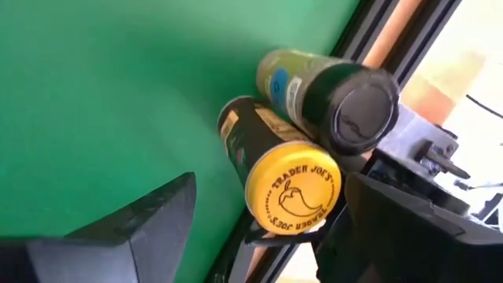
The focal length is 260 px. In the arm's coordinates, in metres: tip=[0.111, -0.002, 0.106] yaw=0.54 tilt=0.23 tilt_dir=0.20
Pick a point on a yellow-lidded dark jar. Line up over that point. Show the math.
Yellow-lidded dark jar: at (283, 185)
Where the gripper would land: (274, 183)
Offset right in the picture ≈ 0.005 m
Offset up in the picture ≈ -0.002 m
Picture right, in the arm's axes = (cos(yaw), sin(yaw)) = (cos(0.54), sin(0.54)) = (0.858, 0.514)
Picture up, in the arm's axes = (-sin(yaw), cos(yaw)) = (-0.514, 0.858)
Move = offset right × picture right + offset up × picture up = 0.005 × (0.858, 0.514) + (-0.002) × (-0.514, 0.858) = (0.005, 0.001) m
Goal = tip + move = (0.111, -0.002) + (0.005, 0.001) = (0.116, -0.001) m
Length of the move = √(0.005² + 0.001²) = 0.005 m
Already lined up (within 0.02 m)? 0.005 < 0.02, so yes
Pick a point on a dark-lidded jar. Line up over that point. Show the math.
Dark-lidded jar: at (334, 94)
Where the gripper would land: (274, 183)
Offset right in the picture ≈ 0.033 m
Offset up in the picture ≈ 0.034 m
Picture right, in the arm's axes = (cos(yaw), sin(yaw)) = (cos(0.54), sin(0.54)) = (0.858, 0.514)
Picture up, in the arm's axes = (-sin(yaw), cos(yaw)) = (-0.514, 0.858)
Move = offset right × picture right + offset up × picture up = 0.033 × (0.858, 0.514) + 0.034 × (-0.514, 0.858) = (0.011, 0.046) m
Goal = tip + move = (0.111, -0.002) + (0.011, 0.046) = (0.122, 0.044) m
Length of the move = √(0.011² + 0.046²) = 0.047 m
Already lined up (within 0.02 m)? 0.047 ≥ 0.02, so no
